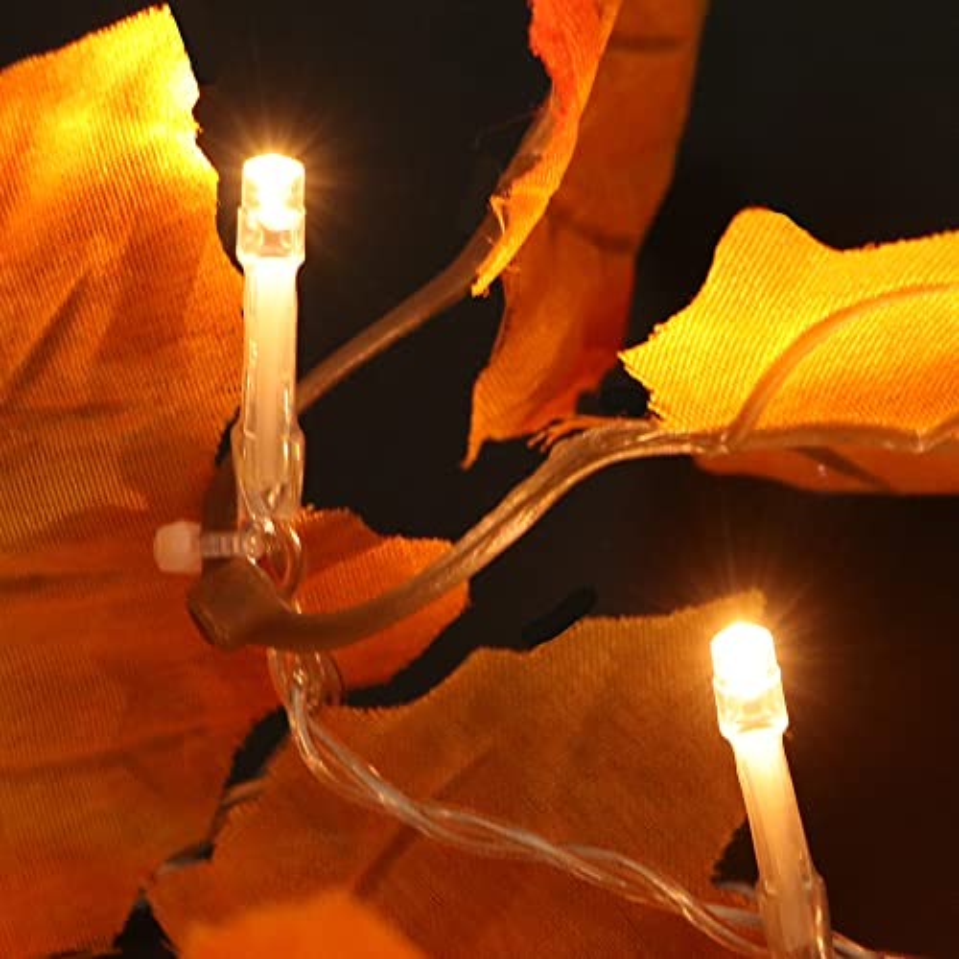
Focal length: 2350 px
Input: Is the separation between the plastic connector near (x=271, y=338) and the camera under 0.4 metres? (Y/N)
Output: Y
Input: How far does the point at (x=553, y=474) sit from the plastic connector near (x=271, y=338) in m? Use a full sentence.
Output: As the crow flies, the plastic connector near (x=271, y=338) to the point at (x=553, y=474) is 0.026 metres.
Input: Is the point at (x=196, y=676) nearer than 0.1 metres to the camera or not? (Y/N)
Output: N
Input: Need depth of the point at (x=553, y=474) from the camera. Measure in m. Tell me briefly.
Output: The point at (x=553, y=474) sits 0.188 metres from the camera.
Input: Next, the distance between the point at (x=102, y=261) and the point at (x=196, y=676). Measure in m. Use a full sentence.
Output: The actual distance between the point at (x=102, y=261) and the point at (x=196, y=676) is close to 0.036 metres.
